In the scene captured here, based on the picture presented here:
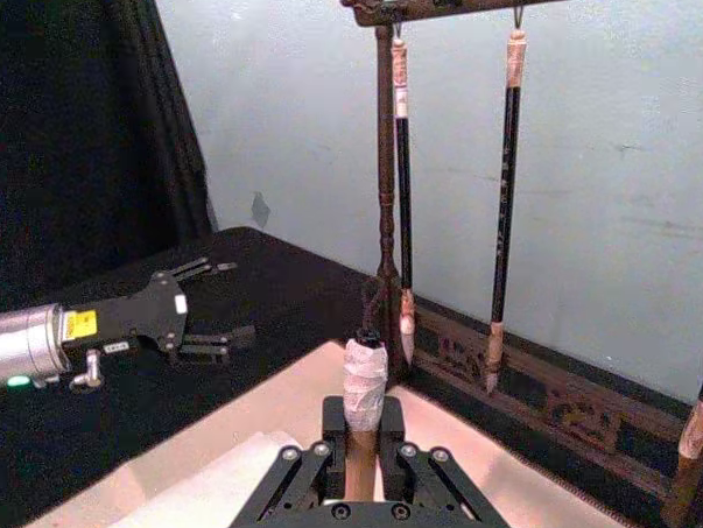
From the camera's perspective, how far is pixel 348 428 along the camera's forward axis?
147 millimetres

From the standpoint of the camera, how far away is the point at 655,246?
1.283ft

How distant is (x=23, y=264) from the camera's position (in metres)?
0.83

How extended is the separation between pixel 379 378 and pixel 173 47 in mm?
918

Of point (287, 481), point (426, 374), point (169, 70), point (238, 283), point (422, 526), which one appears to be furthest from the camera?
point (169, 70)

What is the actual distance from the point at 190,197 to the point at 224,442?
665mm

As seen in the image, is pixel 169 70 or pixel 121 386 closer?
pixel 121 386

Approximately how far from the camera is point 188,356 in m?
0.37

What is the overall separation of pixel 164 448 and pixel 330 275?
348 mm

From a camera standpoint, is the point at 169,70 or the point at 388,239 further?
the point at 169,70

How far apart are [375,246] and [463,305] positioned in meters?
0.15

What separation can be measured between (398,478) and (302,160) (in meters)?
0.62

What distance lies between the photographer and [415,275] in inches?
24.42

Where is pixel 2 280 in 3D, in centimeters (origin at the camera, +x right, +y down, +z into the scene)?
(-63.7, 3.0, 81.5)

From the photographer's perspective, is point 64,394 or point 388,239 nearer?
point 388,239

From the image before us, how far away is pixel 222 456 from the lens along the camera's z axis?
40.3 cm

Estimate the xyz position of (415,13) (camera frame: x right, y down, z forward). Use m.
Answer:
(0.040, -0.159, 0.289)

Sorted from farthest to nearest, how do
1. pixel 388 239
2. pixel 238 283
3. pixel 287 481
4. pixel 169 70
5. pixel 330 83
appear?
pixel 169 70
pixel 238 283
pixel 330 83
pixel 388 239
pixel 287 481

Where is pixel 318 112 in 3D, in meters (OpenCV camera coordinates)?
(-0.046, -0.211, 0.638)

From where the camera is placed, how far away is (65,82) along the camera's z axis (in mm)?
800

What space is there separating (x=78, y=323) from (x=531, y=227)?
0.43 m

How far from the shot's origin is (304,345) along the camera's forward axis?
54.5 cm

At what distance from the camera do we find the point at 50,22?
0.76 meters
